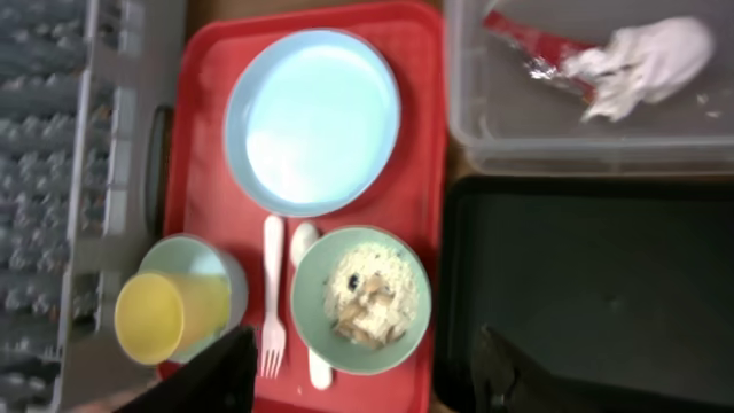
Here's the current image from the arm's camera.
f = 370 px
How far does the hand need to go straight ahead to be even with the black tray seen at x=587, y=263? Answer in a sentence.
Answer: The black tray lies ahead of the gripper tips, along the gripper axis, by 0.180 meters.
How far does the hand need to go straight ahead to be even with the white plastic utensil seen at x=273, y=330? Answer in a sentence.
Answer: The white plastic utensil seen at x=273, y=330 lies ahead of the gripper tips, along the gripper axis, by 0.210 meters.
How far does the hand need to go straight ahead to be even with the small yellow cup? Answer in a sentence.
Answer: The small yellow cup lies ahead of the gripper tips, along the gripper axis, by 0.170 meters.
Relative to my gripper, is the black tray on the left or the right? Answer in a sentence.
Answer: With the gripper as reference, the black tray sits to the right.
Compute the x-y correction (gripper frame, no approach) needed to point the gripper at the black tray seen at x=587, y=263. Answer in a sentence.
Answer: In the gripper's frame, pointing the fingers straight at the black tray seen at x=587, y=263 calls for a shift of 0.178 meters right and 0.094 meters down.
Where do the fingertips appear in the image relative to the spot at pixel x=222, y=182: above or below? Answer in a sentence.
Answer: In the image, the fingertips are below the spot at pixel x=222, y=182.
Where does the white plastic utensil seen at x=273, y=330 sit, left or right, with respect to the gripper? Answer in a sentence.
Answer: With respect to the fingers, the white plastic utensil seen at x=273, y=330 is located on the left.
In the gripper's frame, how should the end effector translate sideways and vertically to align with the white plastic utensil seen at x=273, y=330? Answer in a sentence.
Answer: The in-plane displacement from the gripper axis to the white plastic utensil seen at x=273, y=330 amounts to 0.090 meters left and 0.194 meters down.
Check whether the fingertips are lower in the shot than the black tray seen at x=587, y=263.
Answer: Yes.
